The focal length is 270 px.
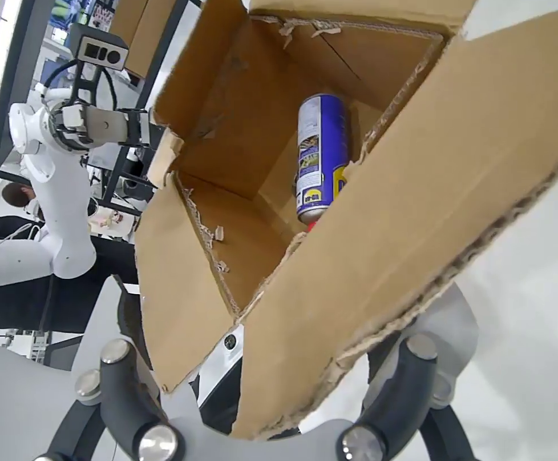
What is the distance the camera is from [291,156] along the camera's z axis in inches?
18.75

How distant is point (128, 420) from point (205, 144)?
414 millimetres

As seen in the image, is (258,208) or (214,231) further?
(258,208)

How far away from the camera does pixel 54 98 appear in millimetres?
370

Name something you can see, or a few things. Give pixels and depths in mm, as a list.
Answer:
- spray can [320, 157]: 338 mm

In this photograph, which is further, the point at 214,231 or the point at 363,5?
the point at 214,231

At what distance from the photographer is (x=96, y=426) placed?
7.0 cm

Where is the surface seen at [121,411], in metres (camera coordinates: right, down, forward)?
(-0.038, 0.043, 0.060)

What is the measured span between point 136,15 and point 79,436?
103.4 cm

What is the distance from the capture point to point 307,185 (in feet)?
1.096

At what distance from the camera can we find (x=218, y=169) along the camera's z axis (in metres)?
0.461

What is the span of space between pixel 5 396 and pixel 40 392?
46 mm

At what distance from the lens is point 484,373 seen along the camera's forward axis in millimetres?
227

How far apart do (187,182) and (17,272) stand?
0.400 metres

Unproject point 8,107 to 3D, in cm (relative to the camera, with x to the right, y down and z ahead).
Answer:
(-71.2, -32.5, 67.4)

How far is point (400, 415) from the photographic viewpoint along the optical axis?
0.201 ft

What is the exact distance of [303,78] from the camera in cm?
43.6

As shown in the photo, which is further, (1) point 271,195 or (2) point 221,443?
(1) point 271,195
